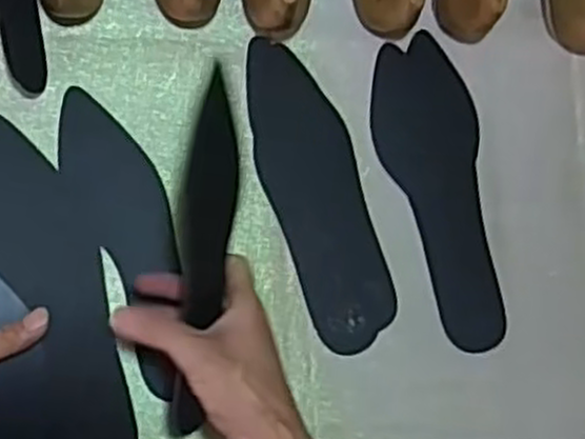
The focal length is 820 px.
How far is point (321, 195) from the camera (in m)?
0.677
